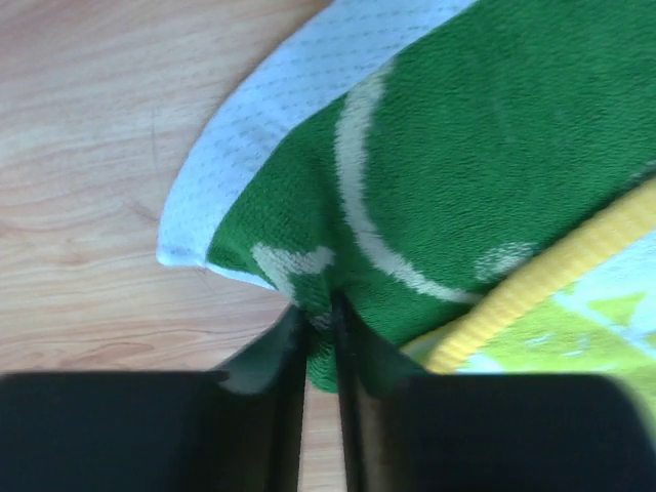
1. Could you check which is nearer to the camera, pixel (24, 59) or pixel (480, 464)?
Pixel (480, 464)
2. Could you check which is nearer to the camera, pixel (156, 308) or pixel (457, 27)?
Pixel (457, 27)
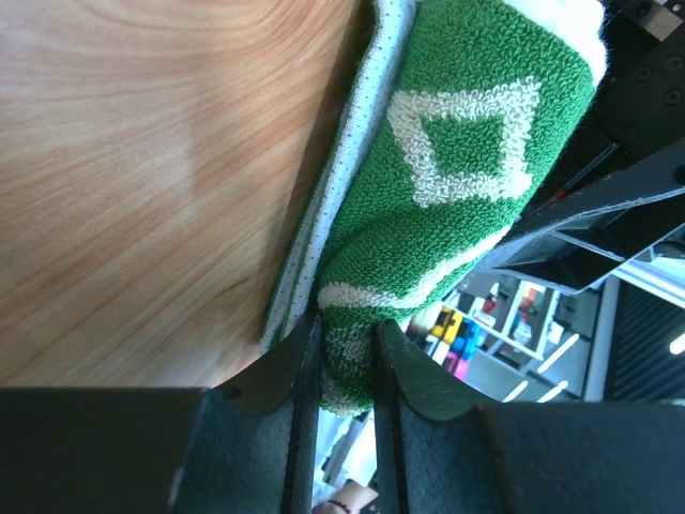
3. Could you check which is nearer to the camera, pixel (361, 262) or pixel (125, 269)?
Pixel (125, 269)
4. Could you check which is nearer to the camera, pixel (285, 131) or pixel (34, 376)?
Pixel (34, 376)
